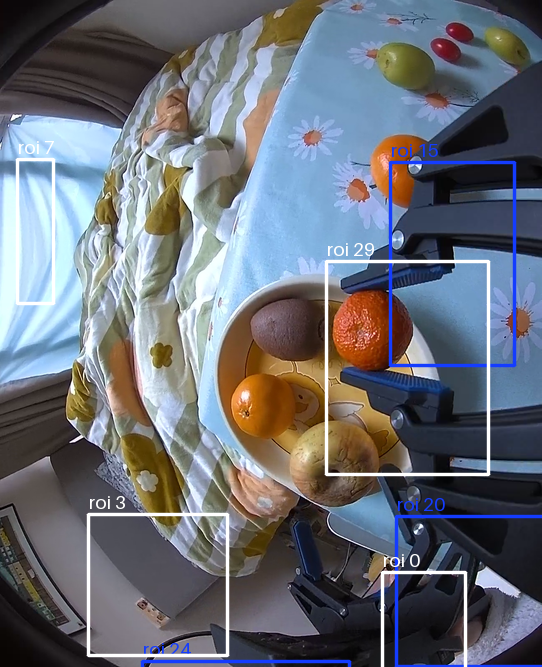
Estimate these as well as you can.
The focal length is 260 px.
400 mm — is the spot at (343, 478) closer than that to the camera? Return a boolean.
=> true
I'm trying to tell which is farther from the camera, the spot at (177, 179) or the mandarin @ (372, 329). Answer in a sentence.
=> Of the spot at (177, 179) and the mandarin @ (372, 329), the camera is farther from the spot at (177, 179).
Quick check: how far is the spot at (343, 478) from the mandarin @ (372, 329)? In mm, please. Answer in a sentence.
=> The distance separating the spot at (343, 478) and the mandarin @ (372, 329) is roughly 125 mm.
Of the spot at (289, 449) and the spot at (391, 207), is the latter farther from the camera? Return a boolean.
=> false
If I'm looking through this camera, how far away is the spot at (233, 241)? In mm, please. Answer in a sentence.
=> The estimated depth of the spot at (233, 241) from the camera is 261 mm.
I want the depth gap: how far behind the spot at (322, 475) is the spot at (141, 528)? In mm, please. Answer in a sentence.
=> Behind the spot at (322, 475), at a greater camera distance, sits the spot at (141, 528), by 596 mm.
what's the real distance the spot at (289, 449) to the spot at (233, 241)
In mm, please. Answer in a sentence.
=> The spot at (289, 449) and the spot at (233, 241) are 228 mm apart.
